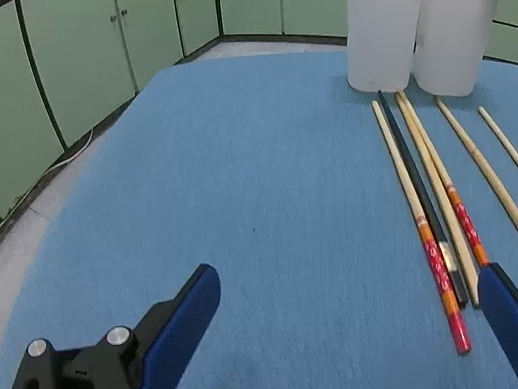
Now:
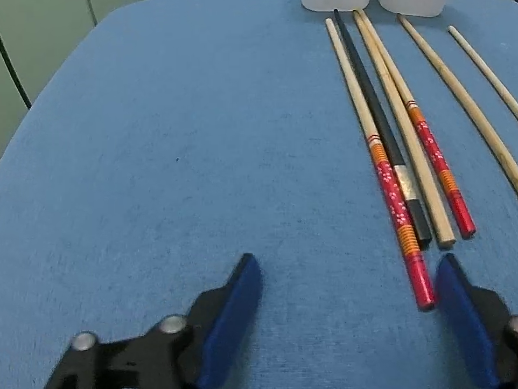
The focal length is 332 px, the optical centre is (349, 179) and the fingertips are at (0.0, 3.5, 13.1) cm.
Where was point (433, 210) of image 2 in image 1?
[469, 278]
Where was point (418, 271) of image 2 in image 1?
[458, 326]
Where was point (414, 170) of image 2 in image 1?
[454, 245]
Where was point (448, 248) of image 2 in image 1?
[480, 306]
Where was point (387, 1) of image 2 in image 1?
[424, 82]
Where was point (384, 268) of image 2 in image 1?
[432, 323]
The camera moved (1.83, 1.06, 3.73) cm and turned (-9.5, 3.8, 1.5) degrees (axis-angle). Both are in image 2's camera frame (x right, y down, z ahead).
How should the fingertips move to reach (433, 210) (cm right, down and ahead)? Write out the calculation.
Match in image 1: (469, 278)
Lens distortion: too large to triangulate
Depth by eye ~ 13.8 cm
Right of the camera = (x - centre x) * depth / focal length = (433 - 349) * 13.8 / 332 = 3.5 cm
Down from the camera = (y - centre y) * depth / focal length = (210 - 179) * 13.8 / 332 = 1.3 cm
From the fingertips = (right, down, depth) - fingertips = (3.5, 1.3, 13.8) - (0.0, 3.5, 13.1) = (3.5, -2.2, 0.7) cm
If I closed now, would that point be between the fingertips? no
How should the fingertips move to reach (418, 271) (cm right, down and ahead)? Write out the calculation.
Match in image 1: (458, 326)
Lens distortion: too large to triangulate
Depth by eye ~ 11.9 cm
Right of the camera ~ 2.6 cm
Down from the camera ~ 3.5 cm
From the fingertips = (right, down, depth) - fingertips = (2.6, 3.5, 11.9) - (0.0, 3.5, 13.1) = (2.6, 0.0, -1.2) cm
If I closed now, would that point be between the fingertips? maybe
